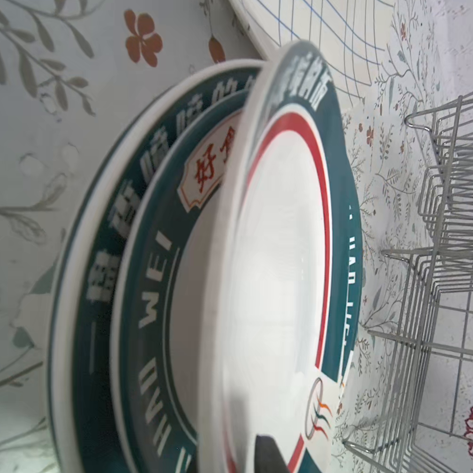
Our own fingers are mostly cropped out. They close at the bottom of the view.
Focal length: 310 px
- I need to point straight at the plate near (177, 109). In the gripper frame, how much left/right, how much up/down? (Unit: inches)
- Left: 0.7 in, up: 3.4 in
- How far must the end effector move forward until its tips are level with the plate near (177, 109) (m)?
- 0.033 m
